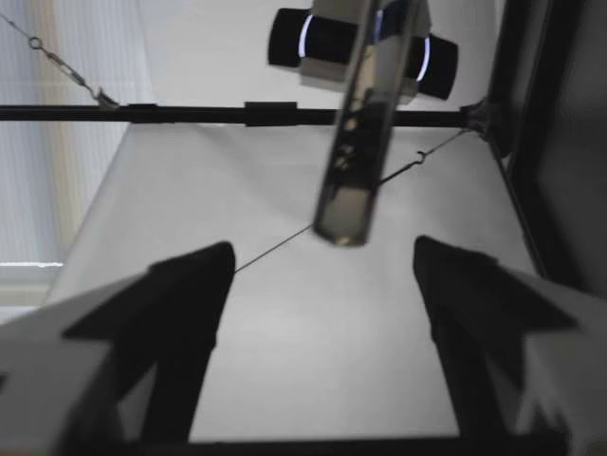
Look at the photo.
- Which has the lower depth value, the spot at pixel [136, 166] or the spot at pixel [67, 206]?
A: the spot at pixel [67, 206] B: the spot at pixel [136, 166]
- B: the spot at pixel [136, 166]
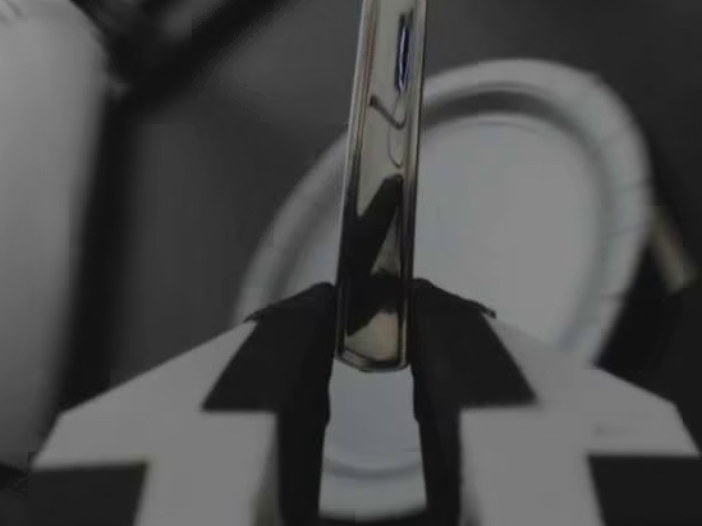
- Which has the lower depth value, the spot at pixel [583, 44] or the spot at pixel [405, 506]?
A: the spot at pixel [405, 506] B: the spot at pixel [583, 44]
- A: the spot at pixel [405, 506]
